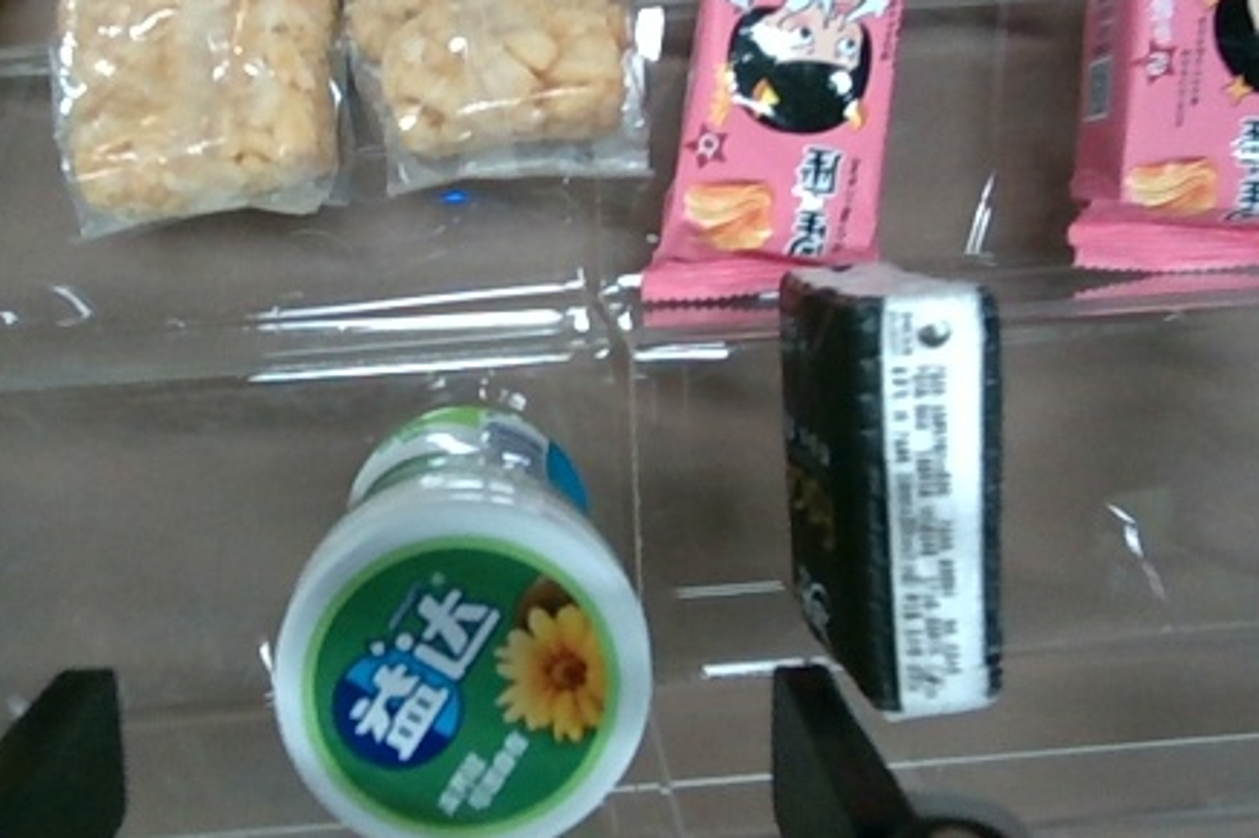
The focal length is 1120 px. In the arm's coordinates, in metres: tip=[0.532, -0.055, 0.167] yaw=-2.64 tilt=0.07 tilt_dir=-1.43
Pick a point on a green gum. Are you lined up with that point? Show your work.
Green gum: at (460, 674)
Where the gripper would land: (457, 671)
Error right in the image ≈ 0.001 m
Error up in the image ≈ 0.000 m
Image right, in the arm's axes = (cos(yaw), sin(yaw)) = (cos(-2.64), sin(-2.64)) = (-0.877, -0.481)
Image up, in the arm's axes = (-sin(yaw), cos(yaw)) = (0.481, -0.877)
Move = error right * image right + error up * image up = 0.001 * (-0.877, -0.481) + 0.000 * (0.481, -0.877) = (-0.001, 0.000) m
Target = tip + move = (0.532, -0.055) + (-0.001, 0.000) = (0.531, -0.055) m
Length of the move = sqrt((-0.001)^2 + 0.000^2) = 0.001 m
Lined up (within 0.02 m)? 0.001 < 0.02, so yes
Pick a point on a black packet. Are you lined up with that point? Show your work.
Black packet: at (896, 484)
Where the gripper would land: (457, 671)
Error right in the image ≈ 0.073 m
Error up in the image ≈ 0.019 m
Image right, in the arm's axes = (cos(yaw), sin(yaw)) = (cos(-2.64), sin(-2.64)) = (-0.877, -0.481)
Image up, in the arm's axes = (-sin(yaw), cos(yaw)) = (0.481, -0.877)
Move = error right * image right + error up * image up = 0.073 * (-0.877, -0.481) + 0.019 * (0.481, -0.877) = (-0.055, -0.052) m
Target = tip + move = (0.532, -0.055) + (-0.055, -0.052) = (0.477, -0.107) m
Length of the move = sqrt((-0.055)^2 + (-0.052)^2) = 0.076 m
Lined up (within 0.02 m)? 0.076 >= 0.02, so no
